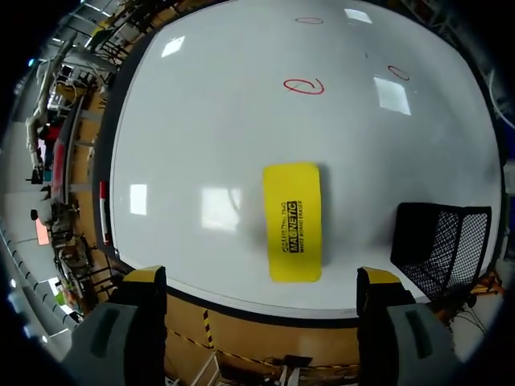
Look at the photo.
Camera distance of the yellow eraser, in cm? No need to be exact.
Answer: 14
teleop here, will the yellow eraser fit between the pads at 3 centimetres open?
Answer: Nope
